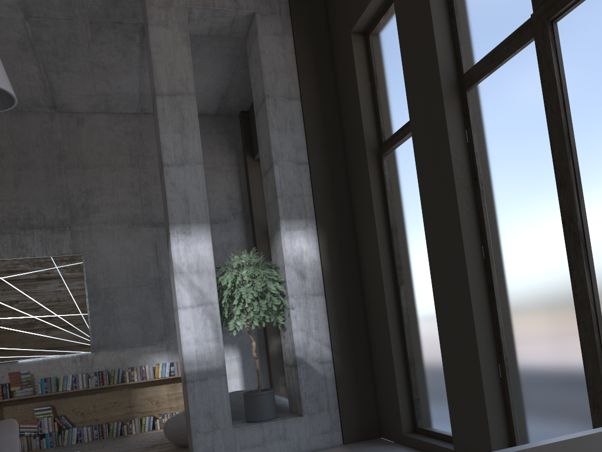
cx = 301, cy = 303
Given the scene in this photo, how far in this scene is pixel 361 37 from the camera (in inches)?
212

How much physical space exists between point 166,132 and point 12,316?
4240 mm

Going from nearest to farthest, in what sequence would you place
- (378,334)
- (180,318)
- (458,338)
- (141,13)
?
(458,338) < (180,318) < (378,334) < (141,13)

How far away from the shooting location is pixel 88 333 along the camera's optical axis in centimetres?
793

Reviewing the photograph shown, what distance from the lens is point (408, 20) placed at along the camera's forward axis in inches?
170

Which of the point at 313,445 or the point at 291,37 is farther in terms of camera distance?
the point at 291,37

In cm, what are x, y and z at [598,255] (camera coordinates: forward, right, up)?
(304, 175, 28)

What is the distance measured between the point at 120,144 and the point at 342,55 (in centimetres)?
436

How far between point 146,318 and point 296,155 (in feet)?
13.2

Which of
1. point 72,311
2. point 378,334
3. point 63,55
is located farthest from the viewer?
point 72,311

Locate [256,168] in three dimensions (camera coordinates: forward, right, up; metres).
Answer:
(8.84, -0.77, 2.32)

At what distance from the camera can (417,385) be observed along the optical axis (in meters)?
5.15

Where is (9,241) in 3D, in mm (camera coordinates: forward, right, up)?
(7735, -4379, 941)

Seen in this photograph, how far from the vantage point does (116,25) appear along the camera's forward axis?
6.15 m

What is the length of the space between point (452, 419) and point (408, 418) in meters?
0.92

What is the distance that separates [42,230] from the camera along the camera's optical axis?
25.9 ft

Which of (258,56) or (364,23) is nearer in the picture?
(364,23)

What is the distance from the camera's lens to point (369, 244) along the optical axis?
5421mm

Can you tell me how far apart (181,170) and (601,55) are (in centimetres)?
370

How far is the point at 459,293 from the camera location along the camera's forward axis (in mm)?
4024

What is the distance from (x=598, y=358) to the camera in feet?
9.95

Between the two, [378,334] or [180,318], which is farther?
[378,334]

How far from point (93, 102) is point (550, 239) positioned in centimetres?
716
